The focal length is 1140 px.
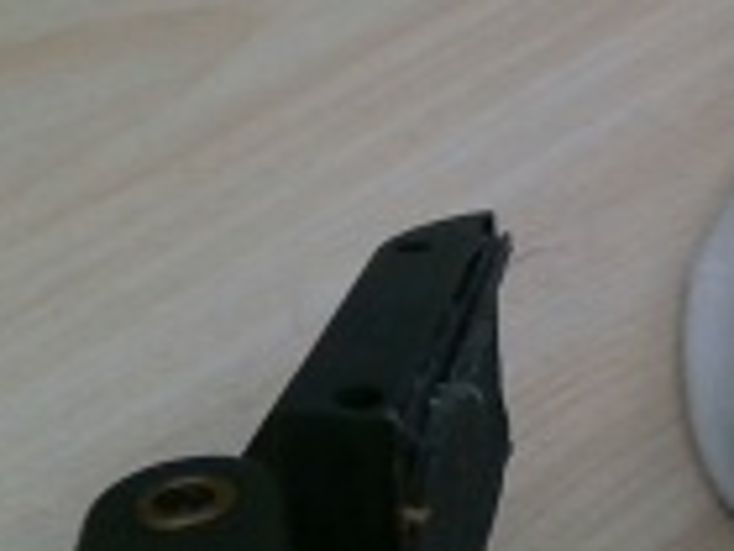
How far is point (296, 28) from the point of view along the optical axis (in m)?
0.19

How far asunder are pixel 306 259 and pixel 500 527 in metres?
0.05

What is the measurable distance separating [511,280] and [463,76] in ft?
0.13

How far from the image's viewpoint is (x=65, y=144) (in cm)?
17.5

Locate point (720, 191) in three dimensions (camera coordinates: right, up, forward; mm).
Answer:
(56, 13, 173)

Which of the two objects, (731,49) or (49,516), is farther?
(731,49)

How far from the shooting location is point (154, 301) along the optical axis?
162 mm

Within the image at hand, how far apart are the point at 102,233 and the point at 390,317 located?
0.09 meters

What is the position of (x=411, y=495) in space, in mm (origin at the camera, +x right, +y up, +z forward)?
(3, -14, 72)

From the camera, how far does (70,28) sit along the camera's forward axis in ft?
0.61

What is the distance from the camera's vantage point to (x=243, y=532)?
0.219 feet

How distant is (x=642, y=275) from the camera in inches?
6.50

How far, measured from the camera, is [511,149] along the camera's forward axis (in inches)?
6.94

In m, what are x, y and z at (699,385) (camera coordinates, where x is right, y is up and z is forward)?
(0.047, -0.016, 0.156)

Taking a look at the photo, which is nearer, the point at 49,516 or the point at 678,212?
the point at 49,516

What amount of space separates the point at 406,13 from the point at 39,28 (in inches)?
2.14

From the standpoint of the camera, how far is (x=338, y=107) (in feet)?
0.59

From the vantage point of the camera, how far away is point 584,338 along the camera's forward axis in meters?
0.16
